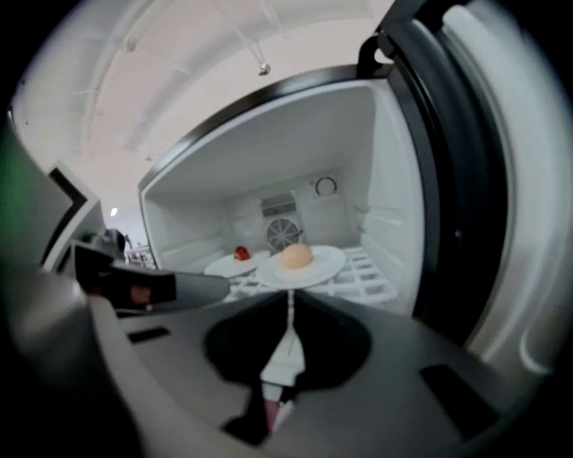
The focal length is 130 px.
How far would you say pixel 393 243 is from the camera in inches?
4.76

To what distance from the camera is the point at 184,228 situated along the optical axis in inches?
9.74

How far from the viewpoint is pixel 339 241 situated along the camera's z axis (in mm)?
298

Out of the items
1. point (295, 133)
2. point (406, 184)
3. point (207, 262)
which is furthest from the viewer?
point (207, 262)

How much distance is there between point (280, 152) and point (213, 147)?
87 mm

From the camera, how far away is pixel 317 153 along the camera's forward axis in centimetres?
18.8

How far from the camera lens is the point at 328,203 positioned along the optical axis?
0.290m

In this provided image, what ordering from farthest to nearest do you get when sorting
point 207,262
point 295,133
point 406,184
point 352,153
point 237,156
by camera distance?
point 207,262, point 352,153, point 237,156, point 295,133, point 406,184

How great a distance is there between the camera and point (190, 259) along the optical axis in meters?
0.250

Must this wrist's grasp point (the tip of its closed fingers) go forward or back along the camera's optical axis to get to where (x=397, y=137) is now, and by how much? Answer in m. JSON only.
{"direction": "back", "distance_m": 0.031}

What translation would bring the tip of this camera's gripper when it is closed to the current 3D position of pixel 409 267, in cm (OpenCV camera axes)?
(11.3, -1.6, -1.4)

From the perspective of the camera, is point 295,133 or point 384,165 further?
point 295,133

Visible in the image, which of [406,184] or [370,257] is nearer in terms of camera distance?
[406,184]

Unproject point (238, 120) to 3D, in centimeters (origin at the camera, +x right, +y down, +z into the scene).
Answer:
(-4.7, -9.7, 10.1)

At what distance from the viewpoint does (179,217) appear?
23.6 centimetres

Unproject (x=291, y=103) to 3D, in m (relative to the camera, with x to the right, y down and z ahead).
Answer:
(0.002, -0.101, 0.088)

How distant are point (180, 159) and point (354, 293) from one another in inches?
10.46

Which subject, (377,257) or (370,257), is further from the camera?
(370,257)

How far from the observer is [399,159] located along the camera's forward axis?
82mm

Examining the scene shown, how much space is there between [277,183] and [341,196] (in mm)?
149

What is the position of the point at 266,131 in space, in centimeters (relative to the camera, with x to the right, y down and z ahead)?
(-2.4, -9.6, 11.9)

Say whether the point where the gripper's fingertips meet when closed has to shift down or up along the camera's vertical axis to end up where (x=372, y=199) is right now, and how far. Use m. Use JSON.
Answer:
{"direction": "up", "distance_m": 0.088}

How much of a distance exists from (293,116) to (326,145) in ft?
0.253

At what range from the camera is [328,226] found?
300mm

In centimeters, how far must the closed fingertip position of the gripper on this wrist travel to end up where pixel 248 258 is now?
22.3

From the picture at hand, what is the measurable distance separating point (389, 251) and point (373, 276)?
0.151ft

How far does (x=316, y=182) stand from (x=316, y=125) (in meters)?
0.171
